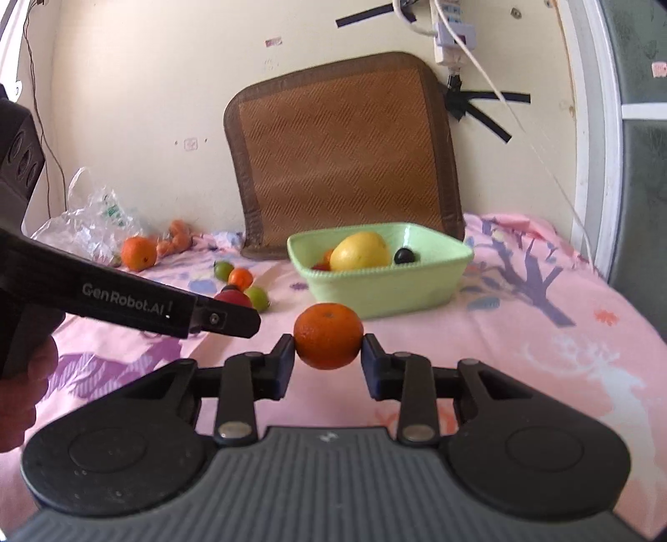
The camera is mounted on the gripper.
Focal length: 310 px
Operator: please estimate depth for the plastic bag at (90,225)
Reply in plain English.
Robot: The camera sees the plastic bag at (90,225) at a depth of 51.9 centimeters.
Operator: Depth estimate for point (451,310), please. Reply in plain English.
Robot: Seen from the camera, point (451,310) lies at a depth of 27.7 centimeters.
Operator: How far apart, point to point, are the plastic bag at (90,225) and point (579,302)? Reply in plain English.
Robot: distance from the plastic bag at (90,225) to point (579,302) is roughly 82.6 centimeters
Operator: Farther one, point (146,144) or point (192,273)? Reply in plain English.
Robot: Between point (146,144) and point (192,273), the object deeper in the scene is point (146,144).
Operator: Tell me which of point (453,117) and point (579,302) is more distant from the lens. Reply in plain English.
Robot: Out of point (453,117) and point (579,302), the one further from the camera is point (453,117).
